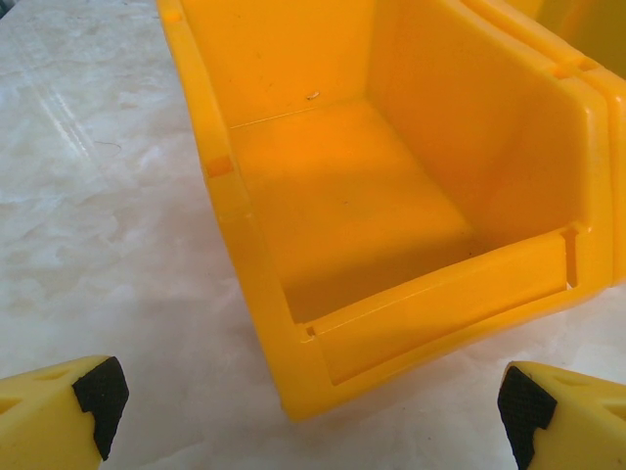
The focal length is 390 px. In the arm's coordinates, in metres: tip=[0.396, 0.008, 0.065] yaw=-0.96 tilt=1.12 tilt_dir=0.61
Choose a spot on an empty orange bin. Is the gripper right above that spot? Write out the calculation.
Empty orange bin: at (373, 196)
Where the gripper would land: (308, 399)
Offset right in the image ≈ 0.032 m
Offset up in the image ≈ 0.108 m
Image right, in the arm's axes = (cos(yaw), sin(yaw)) = (cos(-0.96), sin(-0.96)) = (0.574, -0.819)
Image up, in the arm's axes = (-sin(yaw), cos(yaw)) = (0.819, 0.574)
Move = offset right × image right + offset up × image up = 0.032 × (0.574, -0.819) + 0.108 × (0.819, 0.574) = (0.107, 0.036) m
New position = tip + move = (0.396, 0.008) + (0.107, 0.036) = (0.503, 0.044) m
Distance to move = √(0.107² + 0.036²) = 0.113 m
Lined up (within 0.02 m)? 0.113 ≥ 0.02, so no
